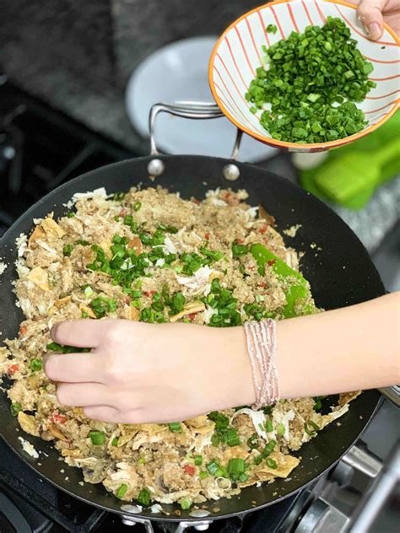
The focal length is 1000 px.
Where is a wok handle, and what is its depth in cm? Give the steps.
Pixel: (191, 114)
Endpoints: (148, 117), (239, 148)
Size in the image = √((239 − 148)² + (148 − 117)²) = 96 px
Real size ≈ 8.4 cm
Depth = focal length × real size / size in the image = 1000 × 8.4 / 96 = 87.5 cm
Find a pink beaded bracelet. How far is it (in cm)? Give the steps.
Pixel: (263, 360)
Endpoints: (260, 322), (267, 404)
Size in the image = √((267 − 260)² + (404 − 322)²) = 82 px
Real size ≈ 5.8 cm
Depth = focal length × real size / size in the image = 1000 × 5.8 / 82 = 70.7 cm
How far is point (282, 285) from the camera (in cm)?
86.0
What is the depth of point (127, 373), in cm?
69.0
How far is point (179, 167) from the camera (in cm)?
91.3
